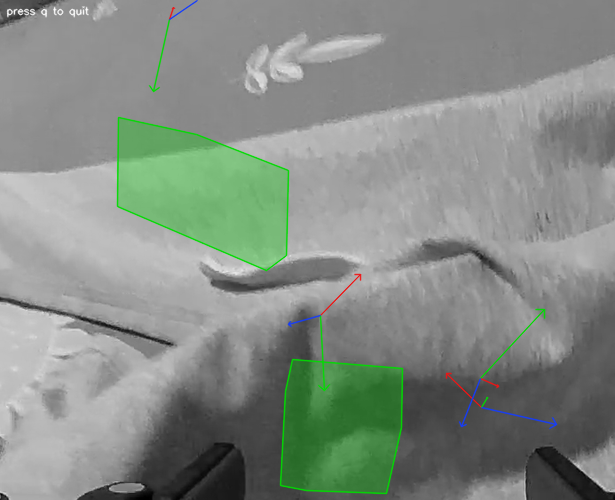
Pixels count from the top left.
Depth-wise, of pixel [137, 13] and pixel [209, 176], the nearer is pixel [209, 176].
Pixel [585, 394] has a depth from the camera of 18 centimetres.
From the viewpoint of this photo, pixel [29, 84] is 70 centimetres away.
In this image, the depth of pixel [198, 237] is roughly 35 centimetres.
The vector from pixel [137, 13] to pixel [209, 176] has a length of 48 centimetres.
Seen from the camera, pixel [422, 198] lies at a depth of 30 centimetres.
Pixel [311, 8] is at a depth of 57 centimetres.
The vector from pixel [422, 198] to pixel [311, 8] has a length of 34 centimetres.
